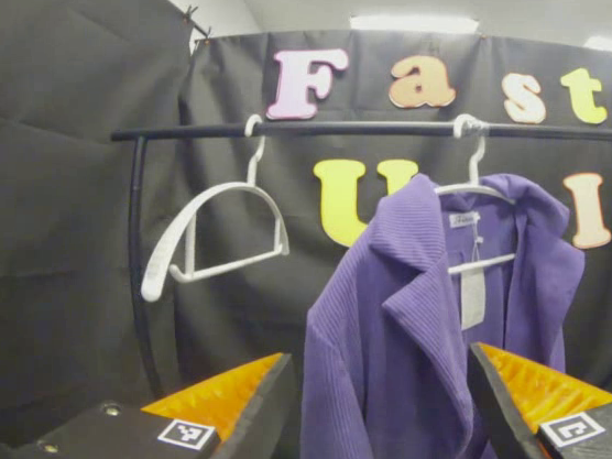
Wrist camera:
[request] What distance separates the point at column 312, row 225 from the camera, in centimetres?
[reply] 111.1 cm
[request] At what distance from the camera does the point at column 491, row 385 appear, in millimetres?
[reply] 105 mm
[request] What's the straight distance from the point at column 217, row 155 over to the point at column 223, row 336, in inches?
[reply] 26.9 in
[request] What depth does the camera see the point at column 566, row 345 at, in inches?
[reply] 37.0 in
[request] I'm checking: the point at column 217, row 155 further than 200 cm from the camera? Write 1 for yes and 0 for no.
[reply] 0
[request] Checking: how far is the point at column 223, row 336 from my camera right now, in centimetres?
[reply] 108.5 cm
